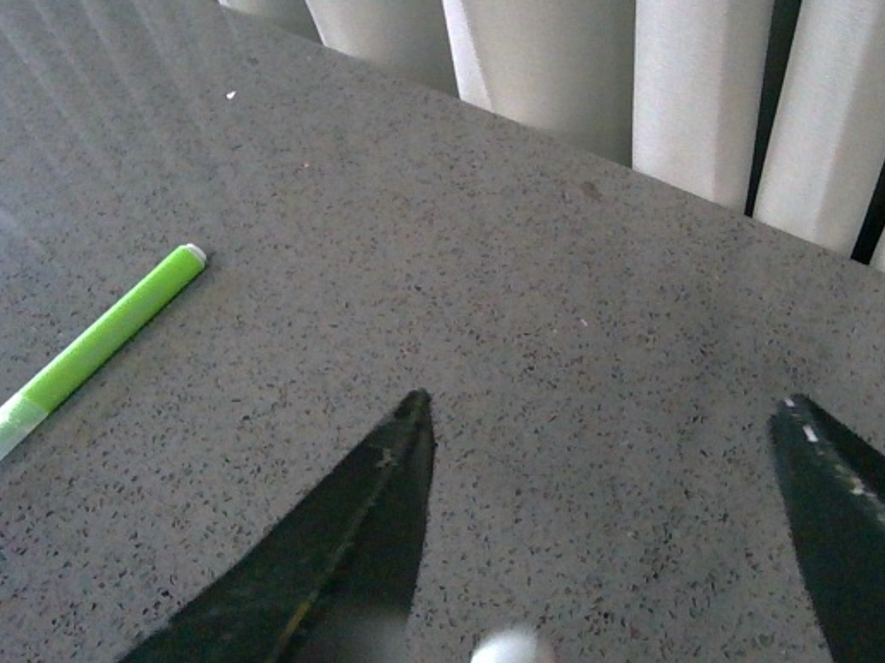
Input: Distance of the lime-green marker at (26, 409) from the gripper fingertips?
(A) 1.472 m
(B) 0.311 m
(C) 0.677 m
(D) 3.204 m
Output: B
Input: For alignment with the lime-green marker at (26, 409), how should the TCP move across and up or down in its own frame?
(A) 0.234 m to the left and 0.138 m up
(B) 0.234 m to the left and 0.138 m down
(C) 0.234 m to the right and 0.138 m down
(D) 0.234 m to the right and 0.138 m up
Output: B
